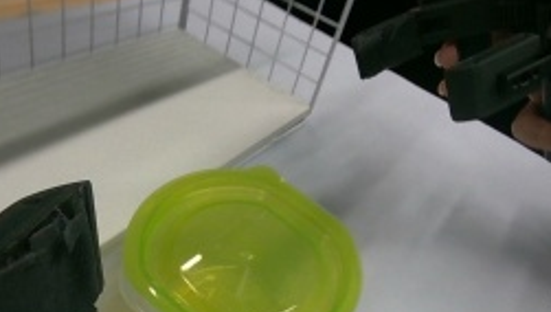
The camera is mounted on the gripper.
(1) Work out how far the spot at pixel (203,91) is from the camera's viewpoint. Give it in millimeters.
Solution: 391 mm
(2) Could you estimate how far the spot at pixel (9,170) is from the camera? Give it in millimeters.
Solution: 271 mm
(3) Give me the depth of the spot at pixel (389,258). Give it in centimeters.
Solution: 32.0 cm
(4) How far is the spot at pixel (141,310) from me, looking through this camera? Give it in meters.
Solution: 0.183 m
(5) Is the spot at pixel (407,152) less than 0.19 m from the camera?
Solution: no
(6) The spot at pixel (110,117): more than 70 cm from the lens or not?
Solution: no
